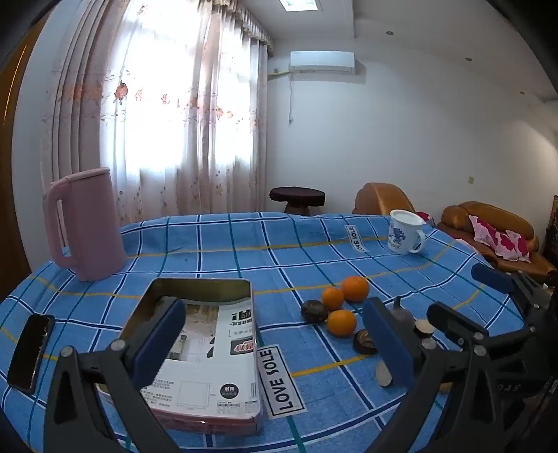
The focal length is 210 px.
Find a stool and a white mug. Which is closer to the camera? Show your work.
Stool: at (296, 199), depth ~ 215.7 cm
White mug: at (405, 232), depth ~ 46.2 cm
Depths: 46.2 < 215.7
Closer to the camera: white mug
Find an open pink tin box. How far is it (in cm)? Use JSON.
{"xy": [199, 352], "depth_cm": 21.5}
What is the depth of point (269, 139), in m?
2.549
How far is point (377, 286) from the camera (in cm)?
35.2
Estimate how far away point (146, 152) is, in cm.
101.4
